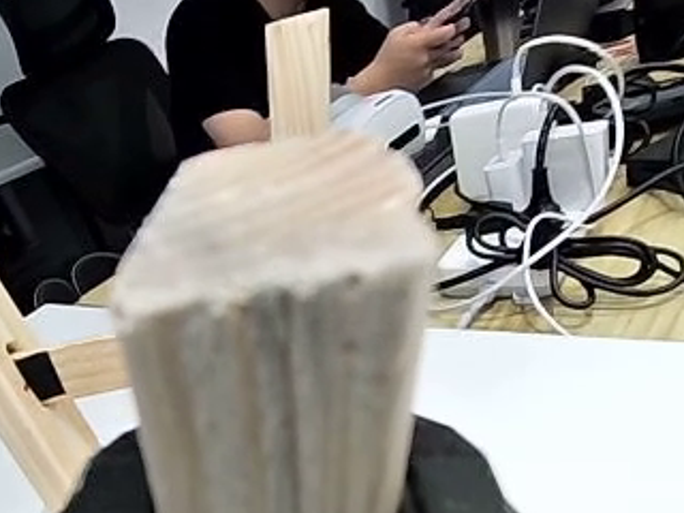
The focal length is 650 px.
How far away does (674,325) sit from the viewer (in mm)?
410

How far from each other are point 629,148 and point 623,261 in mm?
223

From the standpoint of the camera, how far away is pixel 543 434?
337 mm

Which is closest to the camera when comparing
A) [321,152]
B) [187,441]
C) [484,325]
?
[187,441]

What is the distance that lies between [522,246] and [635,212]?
5.31 inches

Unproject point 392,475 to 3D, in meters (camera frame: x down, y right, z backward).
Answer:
(0.021, 0.005, -0.061)

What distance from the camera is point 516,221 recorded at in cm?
49.2

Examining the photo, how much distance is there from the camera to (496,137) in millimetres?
565

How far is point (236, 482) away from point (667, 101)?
2.340 feet

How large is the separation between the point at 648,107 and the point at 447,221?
0.809 ft

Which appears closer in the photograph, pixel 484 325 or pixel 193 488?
pixel 193 488

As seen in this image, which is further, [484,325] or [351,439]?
[484,325]

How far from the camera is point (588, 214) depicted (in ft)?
1.58

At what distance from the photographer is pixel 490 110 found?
0.57 meters

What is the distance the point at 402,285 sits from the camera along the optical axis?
5.6 cm

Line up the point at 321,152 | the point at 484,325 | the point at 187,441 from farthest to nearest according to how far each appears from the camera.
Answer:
the point at 484,325 > the point at 321,152 > the point at 187,441

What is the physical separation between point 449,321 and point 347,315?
0.43 m

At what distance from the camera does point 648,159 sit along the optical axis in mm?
595

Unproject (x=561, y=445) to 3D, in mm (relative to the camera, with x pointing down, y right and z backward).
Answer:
(96, 111, -328)

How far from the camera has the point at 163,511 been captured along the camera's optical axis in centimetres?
5.9

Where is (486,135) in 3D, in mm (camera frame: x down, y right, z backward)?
(-96, 117, -577)

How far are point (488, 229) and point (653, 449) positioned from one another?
23.1cm
